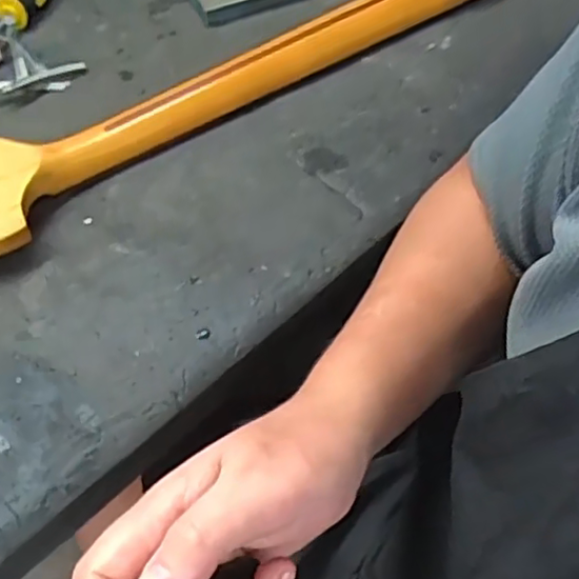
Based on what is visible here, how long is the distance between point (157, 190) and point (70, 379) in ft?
0.556

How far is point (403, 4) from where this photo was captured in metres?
0.606

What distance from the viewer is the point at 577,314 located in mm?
298

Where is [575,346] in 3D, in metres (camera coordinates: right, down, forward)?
(0.112, 0.026, 0.283)

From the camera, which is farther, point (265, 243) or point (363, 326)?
point (265, 243)

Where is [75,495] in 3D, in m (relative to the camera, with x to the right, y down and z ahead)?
(-0.124, 0.118, 0.350)

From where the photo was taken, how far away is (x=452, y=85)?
579 mm

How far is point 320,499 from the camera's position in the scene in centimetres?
25.7

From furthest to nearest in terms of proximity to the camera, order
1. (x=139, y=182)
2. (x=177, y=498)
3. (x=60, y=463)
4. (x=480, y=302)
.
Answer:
(x=139, y=182), (x=480, y=302), (x=60, y=463), (x=177, y=498)

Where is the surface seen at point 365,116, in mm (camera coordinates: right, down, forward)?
(52, -125, 548)

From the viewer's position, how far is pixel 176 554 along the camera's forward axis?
23.2 centimetres

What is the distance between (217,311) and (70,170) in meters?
0.161

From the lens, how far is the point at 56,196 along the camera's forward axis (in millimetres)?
480

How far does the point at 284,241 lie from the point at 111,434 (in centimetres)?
18.1

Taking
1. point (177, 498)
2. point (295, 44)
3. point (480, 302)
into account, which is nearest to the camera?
point (177, 498)

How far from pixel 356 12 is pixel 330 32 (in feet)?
0.103

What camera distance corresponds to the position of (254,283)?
0.445 meters

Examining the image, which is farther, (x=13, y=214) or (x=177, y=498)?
(x=13, y=214)

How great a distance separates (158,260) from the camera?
45.6 cm

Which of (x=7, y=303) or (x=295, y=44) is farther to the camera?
(x=295, y=44)

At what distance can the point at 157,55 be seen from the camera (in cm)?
60.2

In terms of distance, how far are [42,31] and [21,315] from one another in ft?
0.970

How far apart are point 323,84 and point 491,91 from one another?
0.417ft
